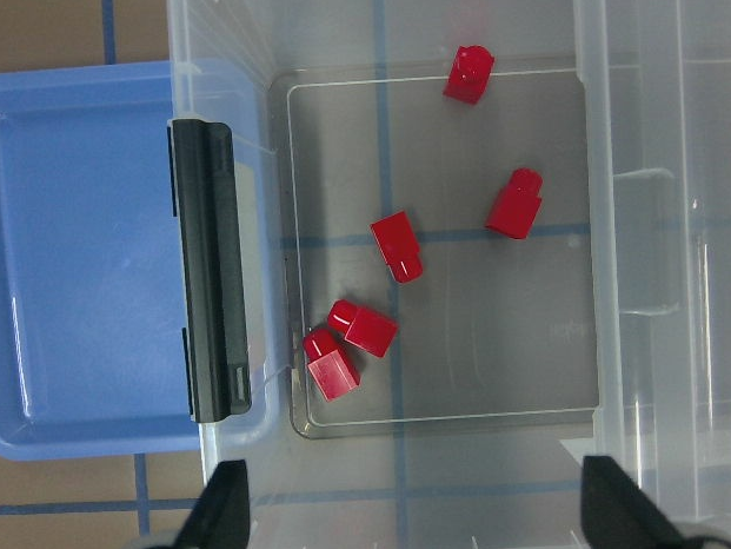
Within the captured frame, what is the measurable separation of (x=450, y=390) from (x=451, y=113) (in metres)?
0.248

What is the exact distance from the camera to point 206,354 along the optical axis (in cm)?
32.2

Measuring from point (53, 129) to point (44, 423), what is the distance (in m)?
0.267

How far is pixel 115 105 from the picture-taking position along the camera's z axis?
483 mm

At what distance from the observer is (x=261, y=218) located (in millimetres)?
450

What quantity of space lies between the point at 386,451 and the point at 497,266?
196 mm

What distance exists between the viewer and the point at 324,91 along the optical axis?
1.581 ft

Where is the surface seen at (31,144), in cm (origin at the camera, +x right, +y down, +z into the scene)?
(-29.8, -11.6, 48.8)

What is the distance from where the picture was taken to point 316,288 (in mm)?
492

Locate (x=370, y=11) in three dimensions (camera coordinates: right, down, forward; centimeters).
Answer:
(0.4, -19.6, 40.6)

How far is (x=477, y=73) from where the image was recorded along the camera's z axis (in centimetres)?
43.0

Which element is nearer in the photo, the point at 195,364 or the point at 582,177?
the point at 195,364

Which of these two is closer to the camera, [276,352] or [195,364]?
[195,364]

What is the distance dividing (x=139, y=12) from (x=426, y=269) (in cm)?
34.0

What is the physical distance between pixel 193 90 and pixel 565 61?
0.327m

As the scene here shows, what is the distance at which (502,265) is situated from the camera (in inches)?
19.28

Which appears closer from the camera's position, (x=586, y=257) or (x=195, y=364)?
(x=195, y=364)

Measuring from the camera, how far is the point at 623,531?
4.75 inches

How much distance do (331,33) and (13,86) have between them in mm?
273

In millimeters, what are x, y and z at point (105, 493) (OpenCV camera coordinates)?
(-242, 203, 508)

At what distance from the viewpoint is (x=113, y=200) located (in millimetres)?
490
